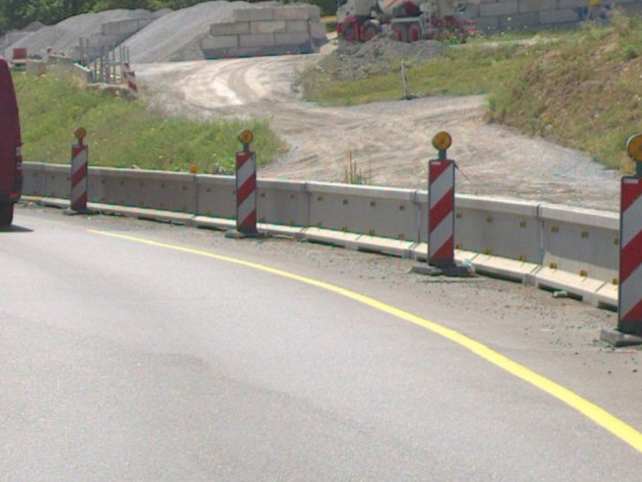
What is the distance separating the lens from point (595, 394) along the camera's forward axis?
18082mm

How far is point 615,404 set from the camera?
1738cm

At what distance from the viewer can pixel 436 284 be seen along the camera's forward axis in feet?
97.2

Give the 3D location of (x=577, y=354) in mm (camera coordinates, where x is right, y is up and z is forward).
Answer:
(1711, -750, 21181)

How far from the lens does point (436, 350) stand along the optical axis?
21.5m

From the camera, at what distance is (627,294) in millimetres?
27114

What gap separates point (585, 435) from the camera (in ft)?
51.8

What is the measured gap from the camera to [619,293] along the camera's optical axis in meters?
27.2

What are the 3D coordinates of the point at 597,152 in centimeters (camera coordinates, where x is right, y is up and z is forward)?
(681, 217, 7817)

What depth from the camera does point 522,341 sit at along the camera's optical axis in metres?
22.5

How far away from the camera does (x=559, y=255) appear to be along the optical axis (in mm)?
30946

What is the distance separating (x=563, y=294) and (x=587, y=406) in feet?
35.9

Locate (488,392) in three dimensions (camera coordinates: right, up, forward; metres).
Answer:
(0.96, -0.86, 18.22)
